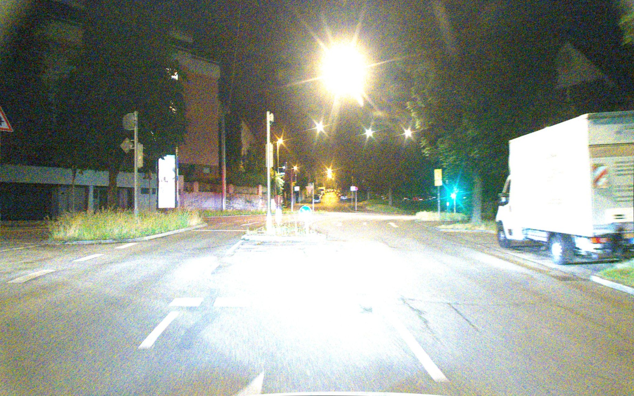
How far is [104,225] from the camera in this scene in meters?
16.9

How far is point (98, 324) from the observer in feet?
21.2

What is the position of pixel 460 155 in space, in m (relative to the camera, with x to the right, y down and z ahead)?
(6.21, -1.69, 24.03)

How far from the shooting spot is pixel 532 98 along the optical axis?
22.9 meters

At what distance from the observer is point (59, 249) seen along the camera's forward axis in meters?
15.1

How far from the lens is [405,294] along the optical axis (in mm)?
8399

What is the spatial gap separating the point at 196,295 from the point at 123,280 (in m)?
2.25

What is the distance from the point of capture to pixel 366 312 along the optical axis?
7.09 metres

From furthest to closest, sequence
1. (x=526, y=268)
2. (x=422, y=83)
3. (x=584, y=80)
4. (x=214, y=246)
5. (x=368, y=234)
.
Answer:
1. (x=584, y=80)
2. (x=422, y=83)
3. (x=368, y=234)
4. (x=214, y=246)
5. (x=526, y=268)

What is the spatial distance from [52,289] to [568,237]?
10412 mm

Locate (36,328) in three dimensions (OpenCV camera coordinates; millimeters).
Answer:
(-3293, 1468, 6148)

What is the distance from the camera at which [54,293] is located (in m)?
8.51

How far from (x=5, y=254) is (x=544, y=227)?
528 inches

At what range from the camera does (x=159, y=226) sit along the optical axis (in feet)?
65.1

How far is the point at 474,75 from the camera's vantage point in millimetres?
20783

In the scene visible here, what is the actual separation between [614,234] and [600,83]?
80.8 ft

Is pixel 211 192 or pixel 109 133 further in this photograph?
pixel 211 192

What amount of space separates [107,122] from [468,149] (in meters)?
17.8

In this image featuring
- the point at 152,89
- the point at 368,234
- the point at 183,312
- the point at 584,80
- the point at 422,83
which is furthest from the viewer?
the point at 584,80

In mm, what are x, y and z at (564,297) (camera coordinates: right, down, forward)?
(3774, 1520, 8290)

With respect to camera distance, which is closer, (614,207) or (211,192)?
(614,207)

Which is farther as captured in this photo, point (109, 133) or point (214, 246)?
point (109, 133)

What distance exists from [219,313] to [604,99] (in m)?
31.3
